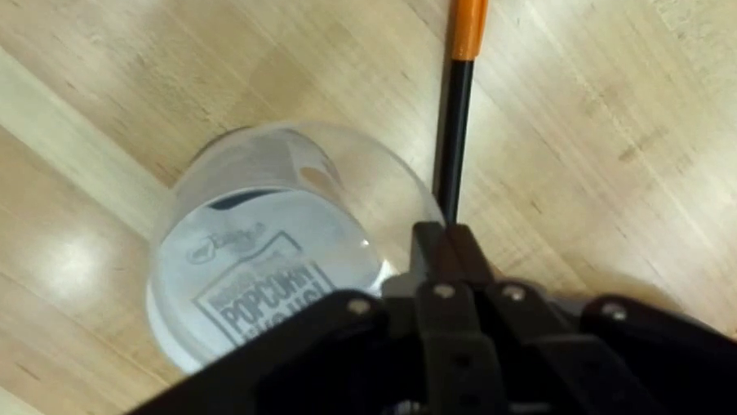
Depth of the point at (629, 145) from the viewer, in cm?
approximately 29.6 cm

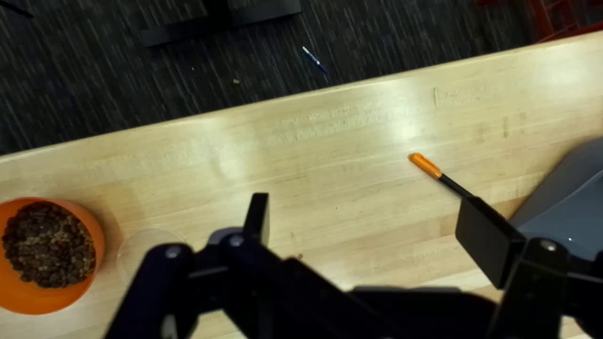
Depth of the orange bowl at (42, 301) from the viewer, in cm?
approximately 37.2 cm

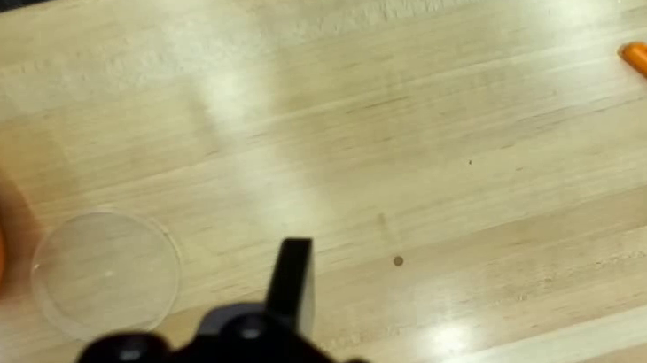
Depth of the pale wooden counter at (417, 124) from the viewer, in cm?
approximately 36.5 cm

